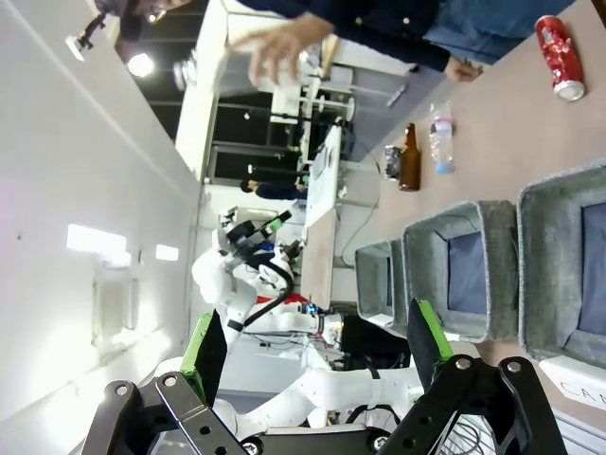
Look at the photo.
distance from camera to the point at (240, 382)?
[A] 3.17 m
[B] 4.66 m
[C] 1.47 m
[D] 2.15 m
[B] 4.66 m
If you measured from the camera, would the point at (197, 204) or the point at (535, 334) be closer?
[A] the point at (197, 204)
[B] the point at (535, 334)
[B] the point at (535, 334)
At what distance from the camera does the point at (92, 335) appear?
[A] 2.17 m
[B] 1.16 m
[A] 2.17 m
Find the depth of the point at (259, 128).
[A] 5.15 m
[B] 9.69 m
[A] 5.15 m
